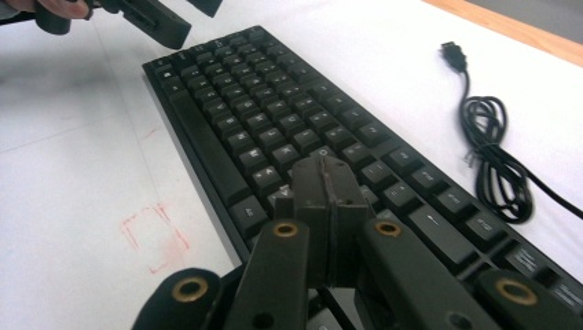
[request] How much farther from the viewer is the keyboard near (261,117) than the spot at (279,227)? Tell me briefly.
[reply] Roughly 14.1 cm farther from the camera.
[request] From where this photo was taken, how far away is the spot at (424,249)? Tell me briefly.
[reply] Roughly 6.4 cm.
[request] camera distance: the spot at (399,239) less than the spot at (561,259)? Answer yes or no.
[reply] Yes
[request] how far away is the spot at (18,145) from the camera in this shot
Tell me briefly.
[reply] Maybe 23.1 cm.
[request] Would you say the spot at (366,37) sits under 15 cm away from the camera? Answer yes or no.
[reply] No
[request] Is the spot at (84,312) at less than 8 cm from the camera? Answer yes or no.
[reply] No
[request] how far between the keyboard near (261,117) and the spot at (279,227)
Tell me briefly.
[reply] Looks like 15.0 cm.
